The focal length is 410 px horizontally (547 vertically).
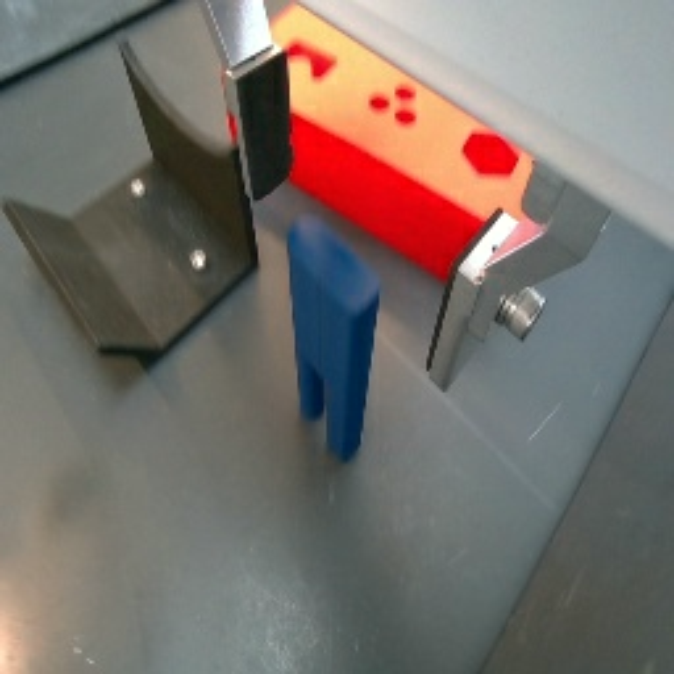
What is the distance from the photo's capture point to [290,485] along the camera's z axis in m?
0.215

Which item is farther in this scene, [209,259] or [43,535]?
[209,259]

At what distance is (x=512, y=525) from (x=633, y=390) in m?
0.093

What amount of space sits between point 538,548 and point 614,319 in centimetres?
13.2

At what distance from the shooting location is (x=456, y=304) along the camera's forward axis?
113mm

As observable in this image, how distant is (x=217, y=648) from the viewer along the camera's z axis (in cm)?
18.3

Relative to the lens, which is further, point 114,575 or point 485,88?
point 114,575

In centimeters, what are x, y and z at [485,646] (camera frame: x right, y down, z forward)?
(7.1, 10.5, 18.4)

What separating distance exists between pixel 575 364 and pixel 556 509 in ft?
0.239

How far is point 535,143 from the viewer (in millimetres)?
71

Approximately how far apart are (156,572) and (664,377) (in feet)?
0.904

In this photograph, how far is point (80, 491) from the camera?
0.214m

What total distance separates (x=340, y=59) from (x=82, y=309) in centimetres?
21.5

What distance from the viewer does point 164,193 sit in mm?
300

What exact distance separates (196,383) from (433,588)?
0.153 meters

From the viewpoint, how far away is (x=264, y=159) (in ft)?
0.448

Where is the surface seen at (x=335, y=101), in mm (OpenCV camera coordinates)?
(4, -119, 276)

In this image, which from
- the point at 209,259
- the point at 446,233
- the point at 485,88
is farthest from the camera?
the point at 209,259

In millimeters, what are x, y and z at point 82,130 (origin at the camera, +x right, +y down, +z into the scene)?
(-208, -131, 344)

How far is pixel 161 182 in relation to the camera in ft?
0.998

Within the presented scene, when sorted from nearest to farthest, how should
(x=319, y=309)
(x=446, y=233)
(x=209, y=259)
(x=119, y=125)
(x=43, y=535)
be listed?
(x=319, y=309) < (x=43, y=535) < (x=446, y=233) < (x=209, y=259) < (x=119, y=125)

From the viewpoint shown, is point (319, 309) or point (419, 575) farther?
point (419, 575)

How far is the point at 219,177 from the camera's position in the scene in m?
0.245
